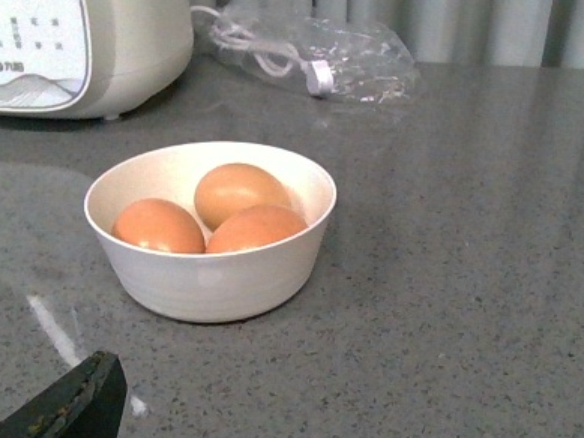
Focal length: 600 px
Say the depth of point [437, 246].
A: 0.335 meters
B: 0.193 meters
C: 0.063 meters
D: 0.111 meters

A

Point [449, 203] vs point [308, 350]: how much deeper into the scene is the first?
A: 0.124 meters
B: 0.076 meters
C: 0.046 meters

A

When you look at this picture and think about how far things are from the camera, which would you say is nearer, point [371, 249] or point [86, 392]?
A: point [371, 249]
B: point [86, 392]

B

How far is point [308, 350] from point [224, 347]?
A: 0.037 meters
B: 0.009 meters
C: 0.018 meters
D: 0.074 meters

A

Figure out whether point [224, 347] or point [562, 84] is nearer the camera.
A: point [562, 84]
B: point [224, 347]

B

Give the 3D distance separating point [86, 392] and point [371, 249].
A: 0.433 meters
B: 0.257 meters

B

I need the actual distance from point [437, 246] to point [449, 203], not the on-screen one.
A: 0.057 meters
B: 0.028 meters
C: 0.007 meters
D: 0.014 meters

A

